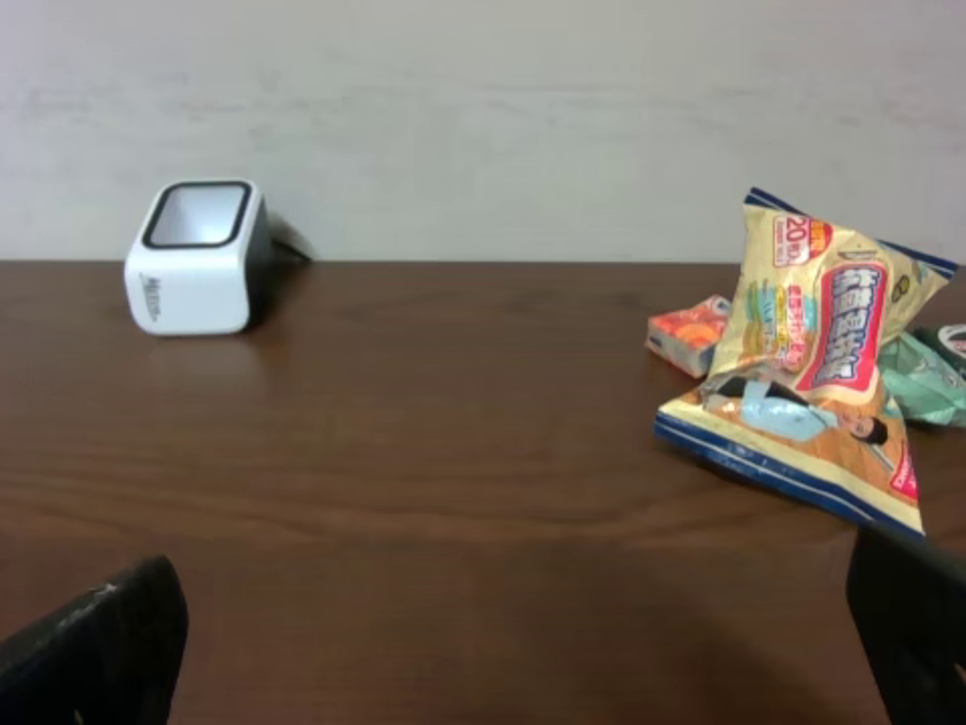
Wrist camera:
<question>Right or left: which way to slide the gripper toward the packet at pixel (934, 395)? Answer in JSON.</question>
<answer>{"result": "right"}</answer>
<question>What distance lies between the snack bag at pixel (791, 415) and the tips of the gripper (cm)? Answer in JSON.</question>
<answer>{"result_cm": 27.2}</answer>
<question>What is the depth gap between the gripper fingertips and the packet at pixel (934, 395), along the approach direction only (cm)? Answer in JSON.</question>
<answer>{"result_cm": 26.5}</answer>
